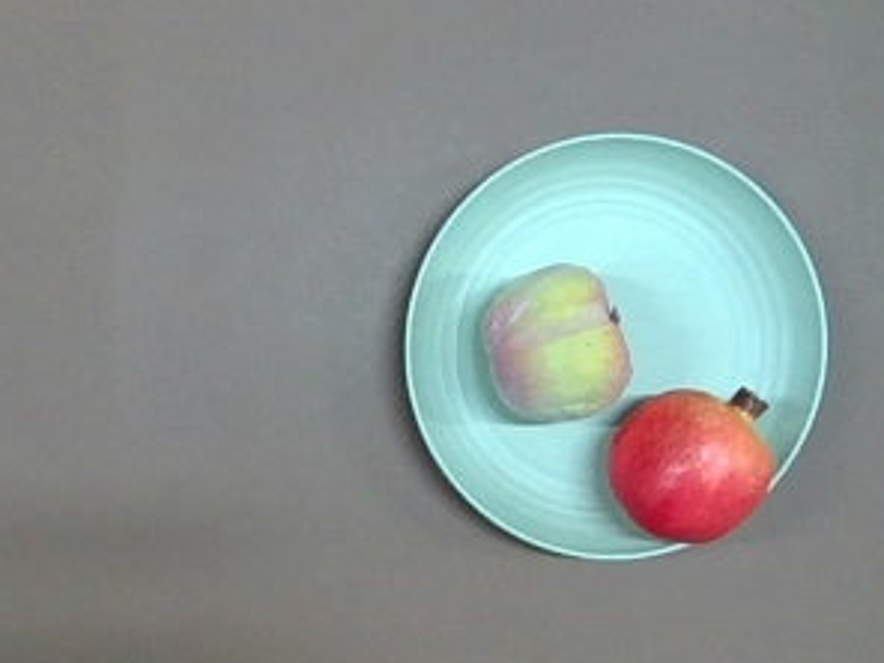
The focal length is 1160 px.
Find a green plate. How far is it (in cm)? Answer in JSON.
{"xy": [706, 270], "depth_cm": 63.0}
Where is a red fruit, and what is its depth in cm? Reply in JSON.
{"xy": [694, 467], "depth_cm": 57.1}
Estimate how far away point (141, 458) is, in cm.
63.4
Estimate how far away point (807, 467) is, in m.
0.639
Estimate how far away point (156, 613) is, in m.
0.639
